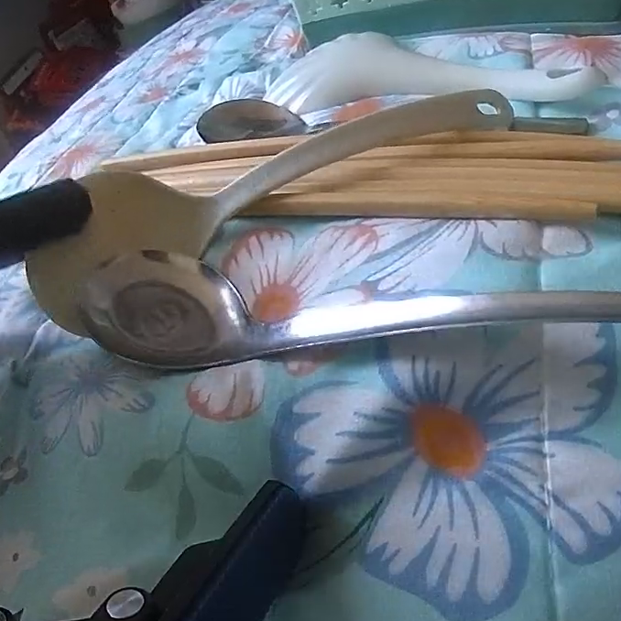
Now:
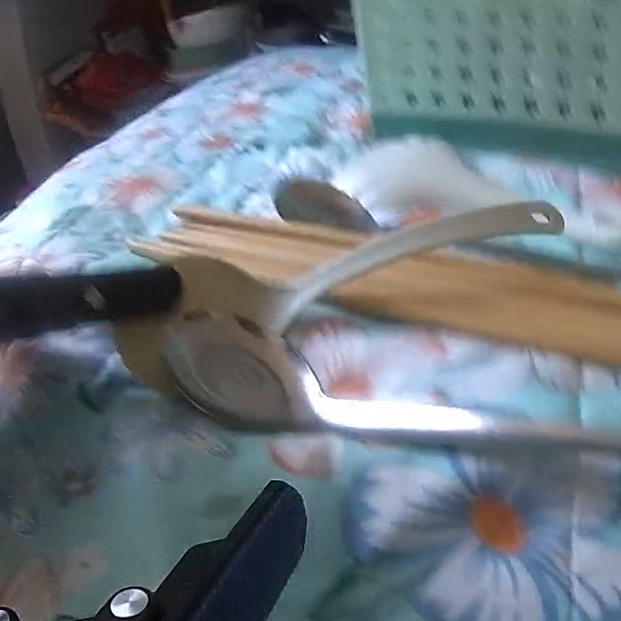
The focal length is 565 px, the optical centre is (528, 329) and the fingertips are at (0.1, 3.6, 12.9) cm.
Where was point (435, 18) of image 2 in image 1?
out of view
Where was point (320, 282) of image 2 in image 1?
[241, 193]
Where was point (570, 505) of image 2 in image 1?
[537, 402]
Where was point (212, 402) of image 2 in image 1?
[133, 349]
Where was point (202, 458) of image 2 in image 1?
[120, 418]
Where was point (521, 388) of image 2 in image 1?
[466, 264]
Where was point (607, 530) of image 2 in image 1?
[588, 430]
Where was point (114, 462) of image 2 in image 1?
[42, 439]
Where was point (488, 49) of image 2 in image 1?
out of view
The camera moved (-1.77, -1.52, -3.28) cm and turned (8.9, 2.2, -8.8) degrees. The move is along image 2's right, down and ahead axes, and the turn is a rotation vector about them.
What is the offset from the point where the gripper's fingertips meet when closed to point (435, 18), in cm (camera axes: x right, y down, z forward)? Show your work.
In image 1: out of view, so can't triangulate
Depth ~ 27.2 cm
Right of the camera ~ -5.1 cm
Down from the camera ~ -16.9 cm
Offset = (right, down, depth) - fingertips = (-5.1, -16.9, 27.2) - (0.1, 3.6, 12.9) = (-5.2, -20.5, 14.3) cm
Would the fingertips close on that exact spot? no
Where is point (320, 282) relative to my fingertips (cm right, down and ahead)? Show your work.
In image 1: (241, 193)
Lens distortion: too large to triangulate
Depth ~ 19.2 cm
Right of the camera ~ -7.5 cm
Down from the camera ~ -1.7 cm
Offset = (right, down, depth) - fingertips = (-7.5, -1.7, 19.2) - (0.1, 3.6, 12.9) = (-7.6, -5.3, 6.3) cm
Would the fingertips close on that exact spot? no
